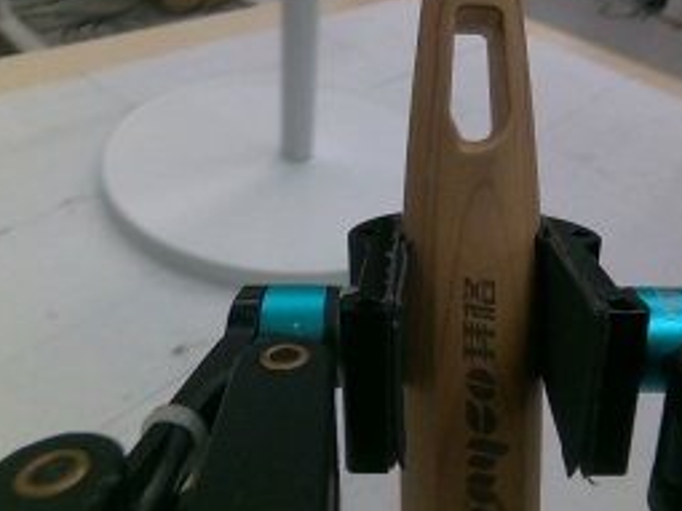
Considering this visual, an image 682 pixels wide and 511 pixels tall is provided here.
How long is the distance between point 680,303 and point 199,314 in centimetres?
22.6

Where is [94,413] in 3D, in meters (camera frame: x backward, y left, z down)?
(-0.232, 0.091, 0.059)

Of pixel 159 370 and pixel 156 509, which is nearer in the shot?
pixel 156 509

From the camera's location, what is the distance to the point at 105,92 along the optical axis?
0.413 metres

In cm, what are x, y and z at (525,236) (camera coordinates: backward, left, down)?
(-8.2, -2.7, -0.3)

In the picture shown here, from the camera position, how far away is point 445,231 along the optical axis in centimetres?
8.1

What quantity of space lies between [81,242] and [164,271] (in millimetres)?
46

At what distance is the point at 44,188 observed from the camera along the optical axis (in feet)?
1.080

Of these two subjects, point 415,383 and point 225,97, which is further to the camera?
point 225,97

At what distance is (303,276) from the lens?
0.279m

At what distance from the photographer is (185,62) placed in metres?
0.457

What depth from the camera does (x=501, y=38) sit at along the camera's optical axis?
84 millimetres

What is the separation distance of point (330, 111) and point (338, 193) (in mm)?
95

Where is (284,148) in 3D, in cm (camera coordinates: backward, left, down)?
(-34.6, 3.2, -6.3)

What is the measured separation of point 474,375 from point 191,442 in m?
0.040

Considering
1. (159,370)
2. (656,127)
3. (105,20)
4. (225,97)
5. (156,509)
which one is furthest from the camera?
(105,20)

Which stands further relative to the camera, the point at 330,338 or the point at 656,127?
the point at 656,127

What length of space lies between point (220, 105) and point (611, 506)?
1.048ft

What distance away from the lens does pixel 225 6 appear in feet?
7.427

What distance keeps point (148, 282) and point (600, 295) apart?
24.5cm

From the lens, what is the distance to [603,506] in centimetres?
21.2

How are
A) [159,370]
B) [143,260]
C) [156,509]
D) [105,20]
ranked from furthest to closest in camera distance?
[105,20] → [143,260] → [159,370] → [156,509]

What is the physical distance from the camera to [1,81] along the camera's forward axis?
410mm
